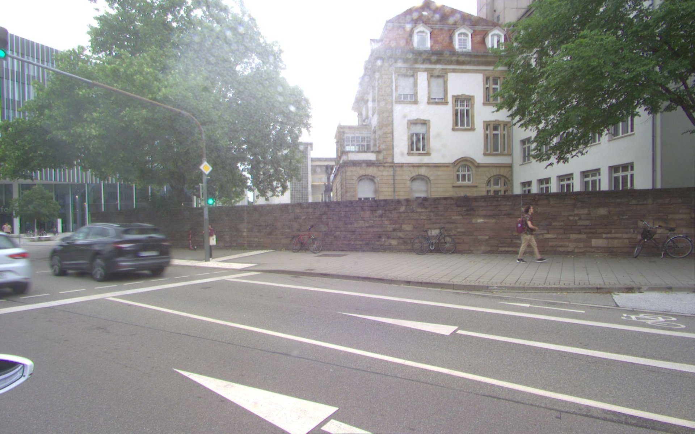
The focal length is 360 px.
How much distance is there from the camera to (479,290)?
8380mm

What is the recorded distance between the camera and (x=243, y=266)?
13.0 m

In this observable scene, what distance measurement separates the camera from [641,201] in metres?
12.1

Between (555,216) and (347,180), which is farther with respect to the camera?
(347,180)

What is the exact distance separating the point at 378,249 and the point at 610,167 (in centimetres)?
1606

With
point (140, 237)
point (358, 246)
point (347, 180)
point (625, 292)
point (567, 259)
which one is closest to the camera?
point (625, 292)

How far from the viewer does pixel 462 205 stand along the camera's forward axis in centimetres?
1436

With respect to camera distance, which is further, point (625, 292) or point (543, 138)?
point (543, 138)

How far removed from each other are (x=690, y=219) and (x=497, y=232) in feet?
19.2

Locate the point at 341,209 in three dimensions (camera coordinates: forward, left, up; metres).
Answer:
(16.46, 0.30, 0.64)

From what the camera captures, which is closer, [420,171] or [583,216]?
[583,216]

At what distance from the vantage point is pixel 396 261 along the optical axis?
12.8 metres

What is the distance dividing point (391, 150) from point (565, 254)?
19.5 metres

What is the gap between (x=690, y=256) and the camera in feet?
38.1

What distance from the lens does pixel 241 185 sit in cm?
2744

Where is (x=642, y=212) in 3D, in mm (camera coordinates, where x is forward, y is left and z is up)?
(12113, -10035, 384)

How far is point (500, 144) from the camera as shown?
31932 mm

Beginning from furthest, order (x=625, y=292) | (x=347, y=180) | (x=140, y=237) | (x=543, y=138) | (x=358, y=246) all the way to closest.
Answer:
(x=347, y=180) > (x=358, y=246) > (x=543, y=138) > (x=140, y=237) > (x=625, y=292)

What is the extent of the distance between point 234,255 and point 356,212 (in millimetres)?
5957

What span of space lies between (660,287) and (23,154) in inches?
983

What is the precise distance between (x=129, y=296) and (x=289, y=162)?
68.9 feet

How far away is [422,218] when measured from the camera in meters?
15.0

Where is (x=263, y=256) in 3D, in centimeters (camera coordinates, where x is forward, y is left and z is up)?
(1548, 368, -140)
